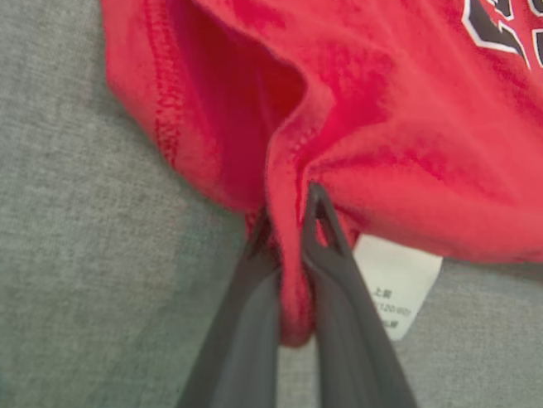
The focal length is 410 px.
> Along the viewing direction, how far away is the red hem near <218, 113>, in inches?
4.3 inches
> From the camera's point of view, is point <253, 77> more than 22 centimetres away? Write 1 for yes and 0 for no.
0
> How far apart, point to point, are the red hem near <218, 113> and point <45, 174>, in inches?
1.7 inches
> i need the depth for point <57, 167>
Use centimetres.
9.2 centimetres
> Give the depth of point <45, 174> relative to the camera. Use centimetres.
9.1 centimetres
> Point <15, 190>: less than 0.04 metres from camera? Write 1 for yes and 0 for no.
0
